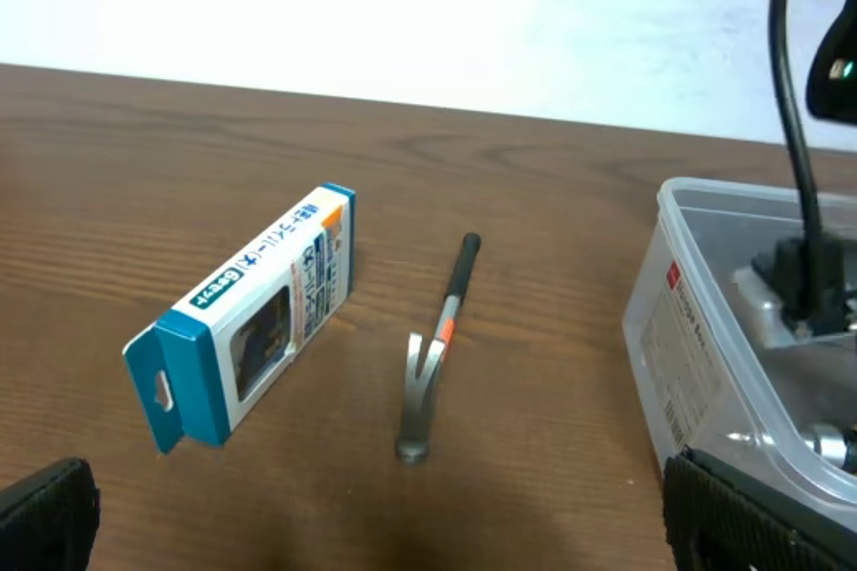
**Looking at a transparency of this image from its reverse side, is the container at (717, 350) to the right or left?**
left

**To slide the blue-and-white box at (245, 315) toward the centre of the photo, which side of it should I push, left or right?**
left

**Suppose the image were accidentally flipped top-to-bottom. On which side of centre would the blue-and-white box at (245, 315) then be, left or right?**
left

